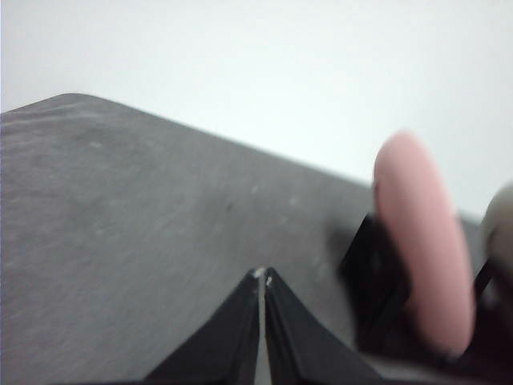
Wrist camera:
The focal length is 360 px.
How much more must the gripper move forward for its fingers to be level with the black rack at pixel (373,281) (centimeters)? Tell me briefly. About 19.6 cm along the axis.
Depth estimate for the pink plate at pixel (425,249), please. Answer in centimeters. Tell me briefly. Roughly 27.3 cm.
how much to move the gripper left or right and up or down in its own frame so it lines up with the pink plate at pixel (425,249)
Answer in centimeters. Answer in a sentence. Move the gripper 12.0 cm to the right and 6.4 cm down.
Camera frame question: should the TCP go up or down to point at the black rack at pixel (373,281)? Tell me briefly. Looks like down.
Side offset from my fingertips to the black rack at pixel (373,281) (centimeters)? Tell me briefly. Roughly 10.6 cm to the right.
